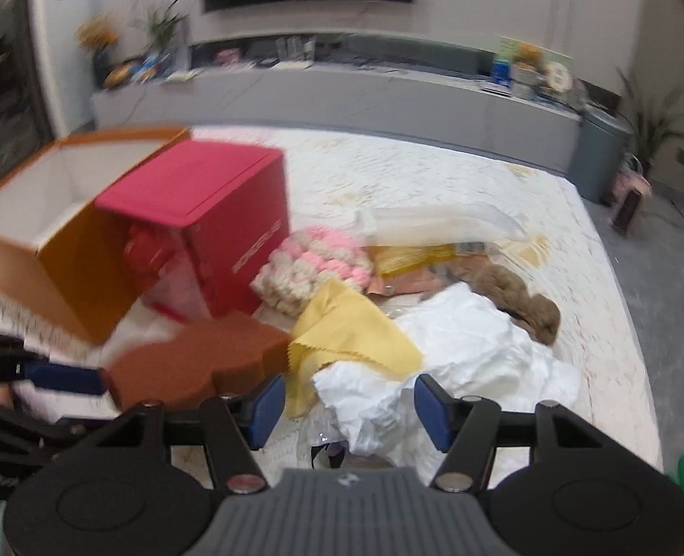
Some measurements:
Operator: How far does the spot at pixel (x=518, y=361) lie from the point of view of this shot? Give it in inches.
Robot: 7.1in
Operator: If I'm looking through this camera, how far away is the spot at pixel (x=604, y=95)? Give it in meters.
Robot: 1.294m
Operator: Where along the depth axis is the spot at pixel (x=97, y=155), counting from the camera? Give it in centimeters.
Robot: 37.8cm
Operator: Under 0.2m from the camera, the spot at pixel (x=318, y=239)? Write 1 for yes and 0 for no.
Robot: 0
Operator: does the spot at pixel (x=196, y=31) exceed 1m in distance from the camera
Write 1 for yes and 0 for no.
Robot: 1
